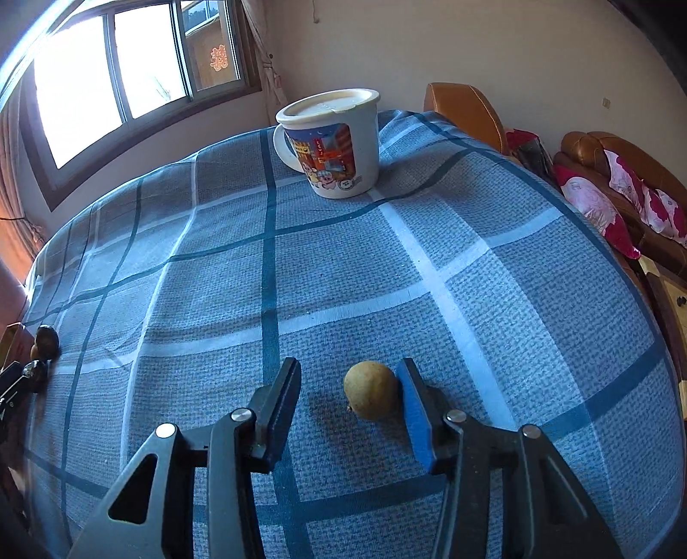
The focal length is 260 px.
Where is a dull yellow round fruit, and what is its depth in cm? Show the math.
Location: (370, 385)
Opposite edges: (347, 399), (397, 380)
Span in the image = sqrt((397 - 347)**2 + (399 - 380)**2) = 53 px
Real span ~ 2.3 cm
Depth = focal length * real span / span in the image = 260 * 2.3 / 53 = 11.3 cm
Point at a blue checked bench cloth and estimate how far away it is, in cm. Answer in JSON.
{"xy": [213, 268], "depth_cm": 20.1}
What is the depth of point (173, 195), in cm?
28.5
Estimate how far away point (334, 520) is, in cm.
8.3
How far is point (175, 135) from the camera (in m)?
1.122
